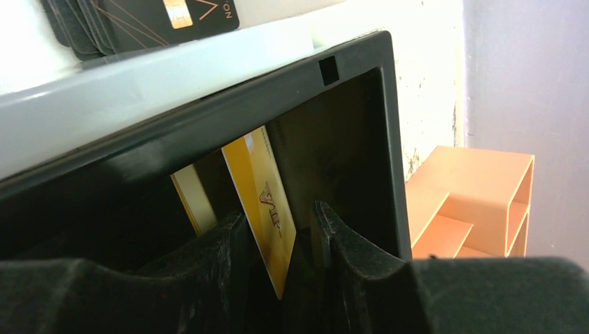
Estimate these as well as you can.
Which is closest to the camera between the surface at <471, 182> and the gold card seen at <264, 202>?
The gold card seen at <264, 202>
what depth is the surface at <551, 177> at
~0.355 m
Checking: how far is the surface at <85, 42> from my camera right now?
~0.101 m
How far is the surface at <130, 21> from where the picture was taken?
~0.105 m
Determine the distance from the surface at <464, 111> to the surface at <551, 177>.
~0.125 m
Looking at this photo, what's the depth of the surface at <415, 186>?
~0.293 m
